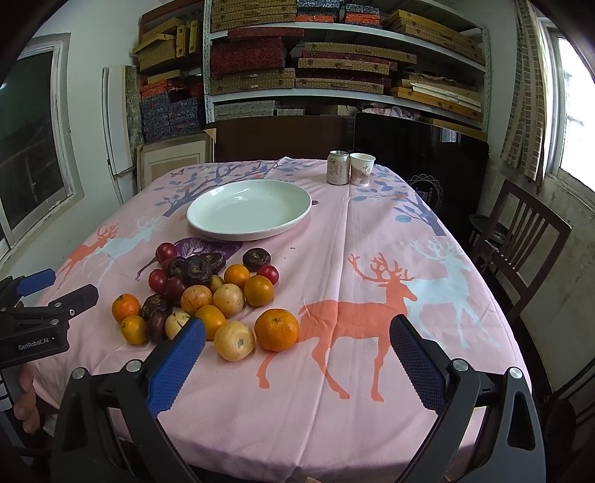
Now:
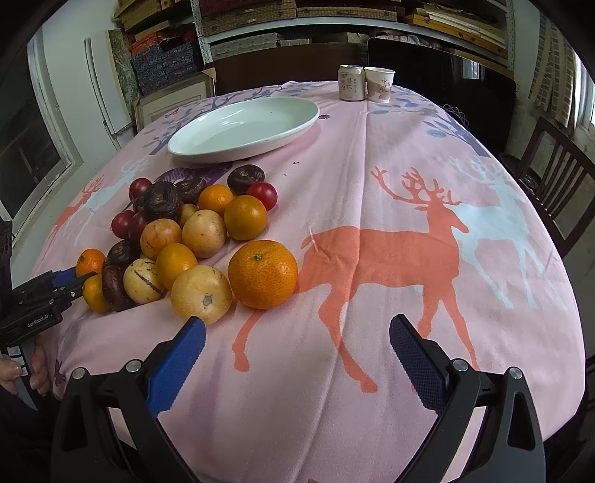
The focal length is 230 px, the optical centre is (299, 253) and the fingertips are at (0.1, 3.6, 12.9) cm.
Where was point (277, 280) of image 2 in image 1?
[288, 333]
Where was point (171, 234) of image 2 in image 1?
[206, 297]
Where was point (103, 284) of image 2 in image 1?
[149, 326]
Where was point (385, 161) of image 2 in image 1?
[359, 249]
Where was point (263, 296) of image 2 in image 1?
[279, 343]
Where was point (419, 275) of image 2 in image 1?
[376, 332]
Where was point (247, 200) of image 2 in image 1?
[260, 279]
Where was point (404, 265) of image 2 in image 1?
[366, 326]
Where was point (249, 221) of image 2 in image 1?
[262, 294]
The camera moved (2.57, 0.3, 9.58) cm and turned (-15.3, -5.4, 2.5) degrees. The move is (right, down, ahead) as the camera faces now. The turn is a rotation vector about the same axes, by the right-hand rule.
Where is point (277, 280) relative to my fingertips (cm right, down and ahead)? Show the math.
Match in image 1: (288, 333)
Lens distortion: small
Without the rotation = (288, 333) rotated by (15.3, 5.4, -2.5) degrees = (312, 269)
Parallax in x = 312 − 277 = 35 px
Pixels from centre = 312 − 299 = 13 px
Depth = (focal length × move right − pixels from centre × move ahead) / parallax = (230 × 2.57 − 13 × 9.58) / 35 = (591.1 − 124.54) / 35 = 466.56 / 35 = 13.3 cm
Right of the camera = (x − centre x) × depth / focal length = (277 − 299) × 13.3 / 230 = -1.3 cm
Down from the camera = (y − centre y) × depth / focal length = (280 − 253) × 13.3 / 230 = 1.6 cm
Offset = (right, down, depth) − fingertips = (-1.3, 1.6, 13.3) − (0.1, 3.6, 12.9) = (-1.4, -2.0, 0.4) cm
Between the fingers? no
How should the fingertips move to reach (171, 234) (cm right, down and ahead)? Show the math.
Match in image 1: (206, 297)
Lens distortion: too large to triangulate
Estimated depth ≈ 17.5 cm
Right of the camera ≈ -10.9 cm
Down from the camera ≈ -1.6 cm
Offset = (right, down, depth) − fingertips = (-10.9, -1.6, 17.5) − (0.1, 3.6, 12.9) = (-11.0, -5.2, 4.6) cm
Between the fingers? no
